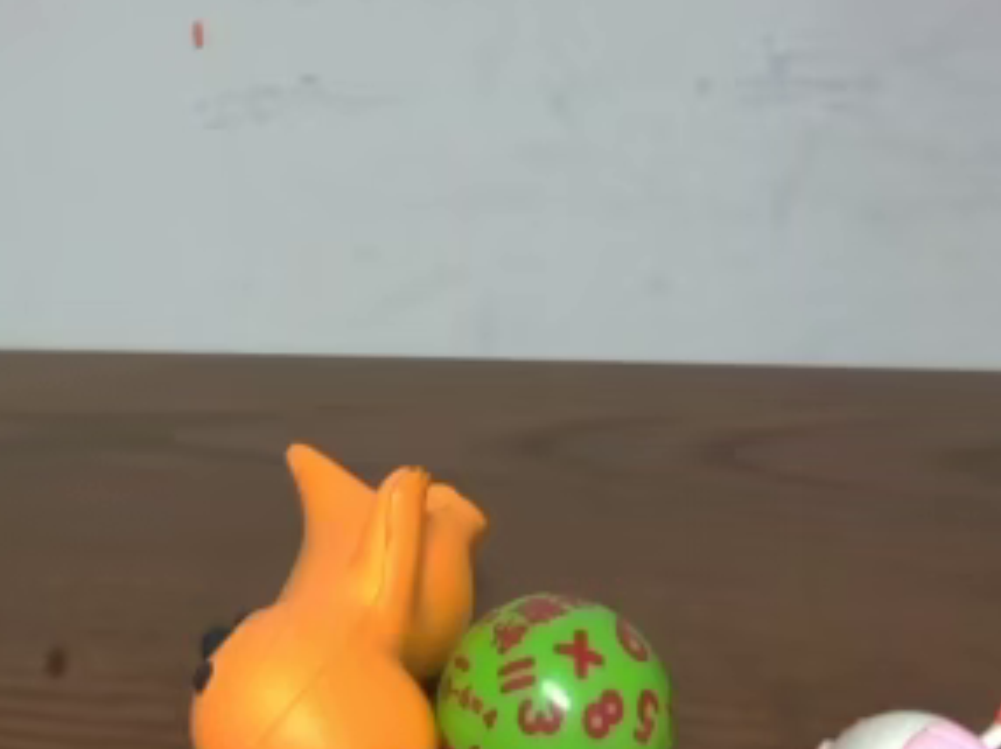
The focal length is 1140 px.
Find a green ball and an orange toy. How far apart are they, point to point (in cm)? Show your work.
Green ball: at (558, 680), depth ≈ 29.6 cm
Orange toy: at (309, 715), depth ≈ 29.5 cm
Gap across the image ≈ 6.5 cm
Depth gap = 29.6 − 29.5 = 0.1 cm
Total distance = √(gap across the image² + depth gap²) = √(6.5² + 0.1²) = 6.5 cm
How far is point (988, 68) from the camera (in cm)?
52.1
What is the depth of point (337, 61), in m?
0.566
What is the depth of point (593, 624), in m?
0.306
